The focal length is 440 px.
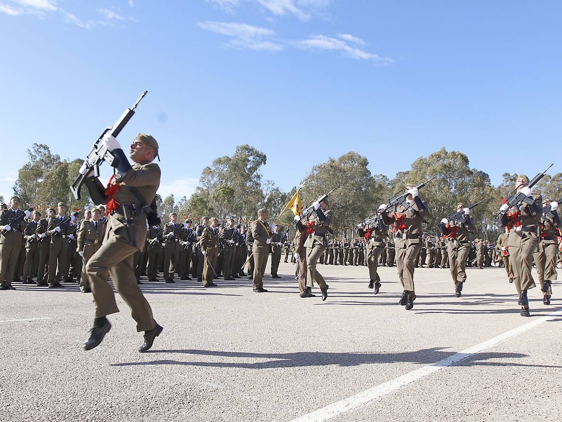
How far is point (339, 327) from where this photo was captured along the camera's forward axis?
5965 millimetres

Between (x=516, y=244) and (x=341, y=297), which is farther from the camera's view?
(x=341, y=297)

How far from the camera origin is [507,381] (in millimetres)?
3592

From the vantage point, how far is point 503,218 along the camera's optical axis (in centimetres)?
829

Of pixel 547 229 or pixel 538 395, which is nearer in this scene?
pixel 538 395

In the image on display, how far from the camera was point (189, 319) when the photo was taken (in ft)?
20.6

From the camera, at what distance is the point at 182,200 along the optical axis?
260 ft

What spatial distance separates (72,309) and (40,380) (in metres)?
4.09

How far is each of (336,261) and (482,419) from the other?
29089mm

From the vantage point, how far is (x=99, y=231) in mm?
10494

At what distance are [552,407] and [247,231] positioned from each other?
51.5ft

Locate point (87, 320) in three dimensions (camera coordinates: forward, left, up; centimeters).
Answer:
(593, 265, -151)

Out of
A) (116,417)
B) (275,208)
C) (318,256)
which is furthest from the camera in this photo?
(275,208)

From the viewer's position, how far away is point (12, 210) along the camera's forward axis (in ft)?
33.8

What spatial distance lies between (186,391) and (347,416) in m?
1.19

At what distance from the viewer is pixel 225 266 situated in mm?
15180

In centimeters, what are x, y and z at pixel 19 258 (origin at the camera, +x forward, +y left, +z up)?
(1208, 733, -132)

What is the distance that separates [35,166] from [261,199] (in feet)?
90.9

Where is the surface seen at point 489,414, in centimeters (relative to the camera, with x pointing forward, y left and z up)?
(289, -136, -133)

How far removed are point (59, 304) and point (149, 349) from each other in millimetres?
4217

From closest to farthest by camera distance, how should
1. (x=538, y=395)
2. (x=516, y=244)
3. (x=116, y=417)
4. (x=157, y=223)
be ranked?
1. (x=116, y=417)
2. (x=538, y=395)
3. (x=157, y=223)
4. (x=516, y=244)

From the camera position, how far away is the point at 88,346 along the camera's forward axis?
3938mm

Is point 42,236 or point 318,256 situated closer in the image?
point 318,256
